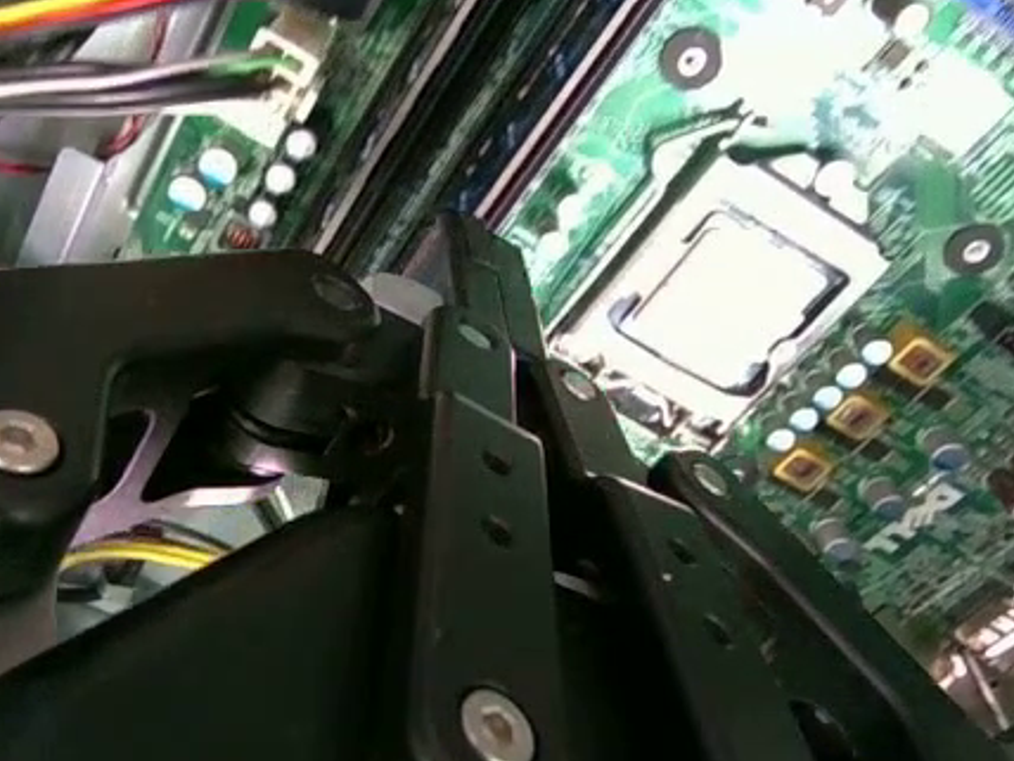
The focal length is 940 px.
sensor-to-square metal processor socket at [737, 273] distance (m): 0.20
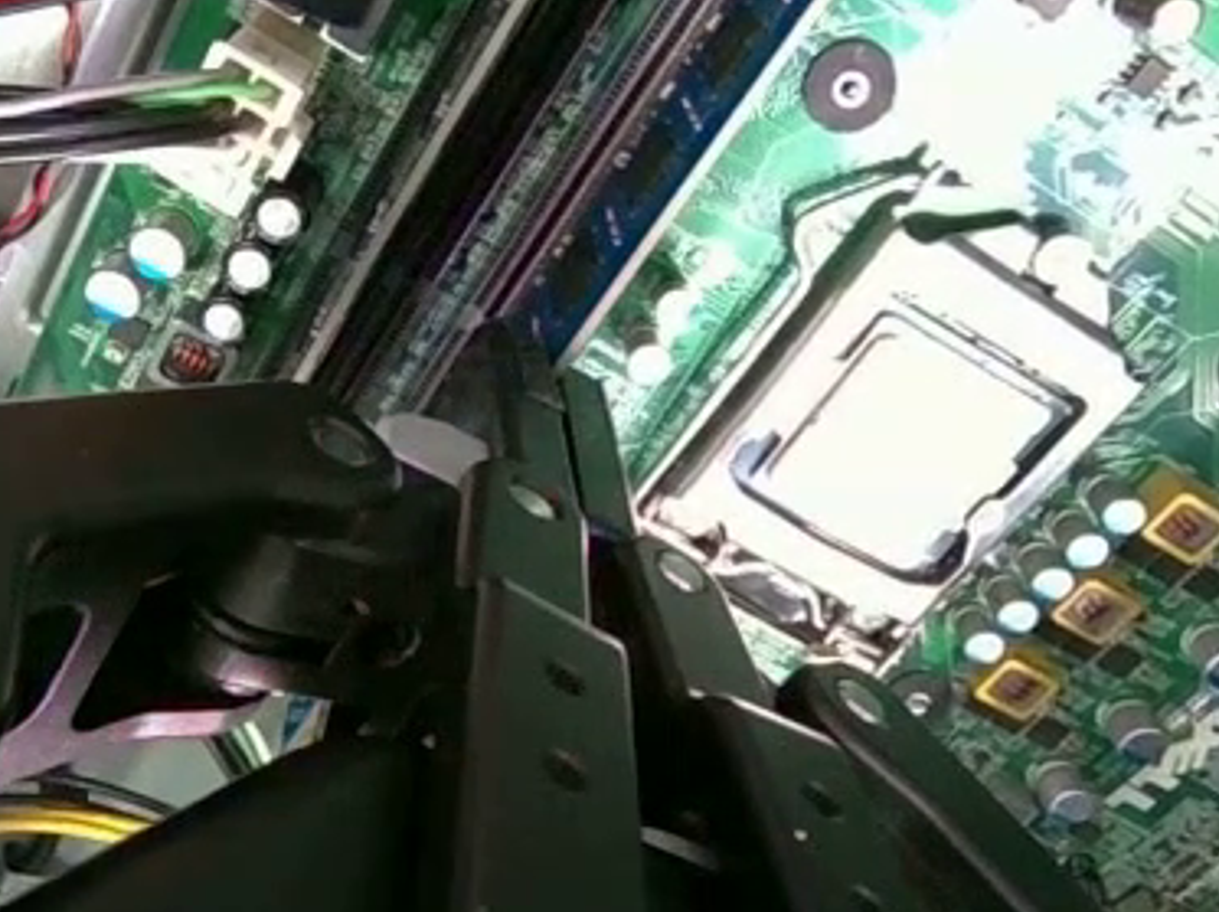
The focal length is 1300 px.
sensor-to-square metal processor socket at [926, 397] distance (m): 0.19
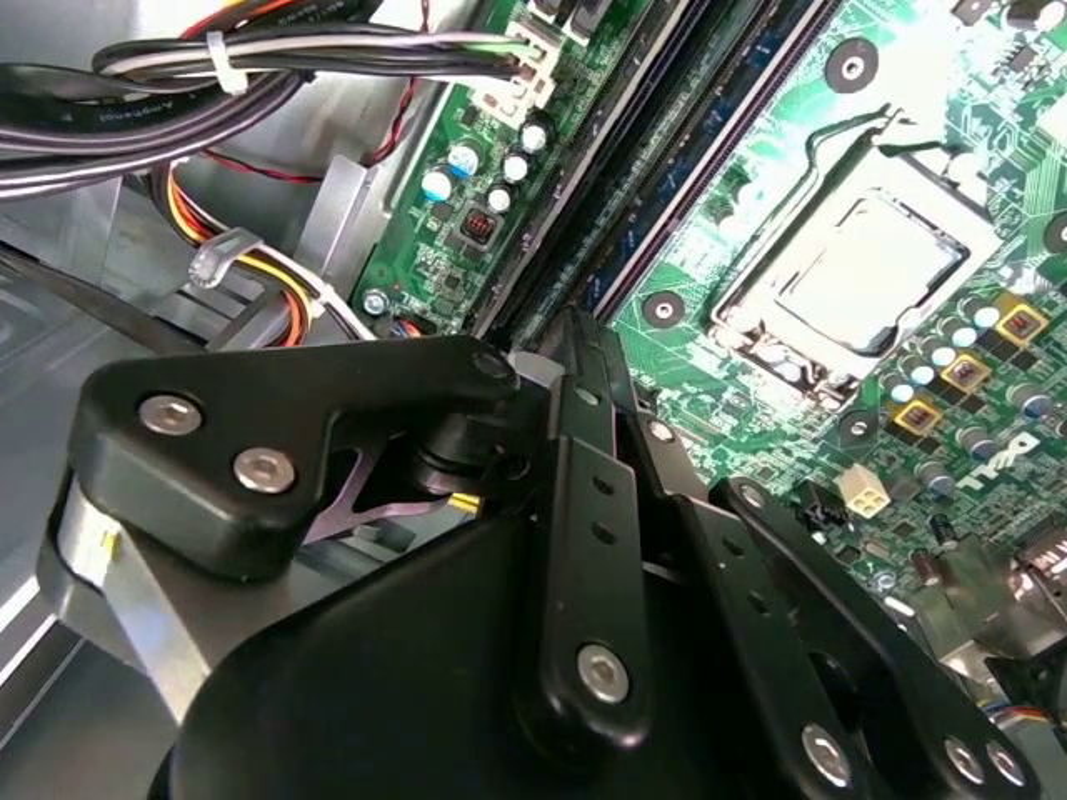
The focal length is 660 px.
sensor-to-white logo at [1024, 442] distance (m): 0.21
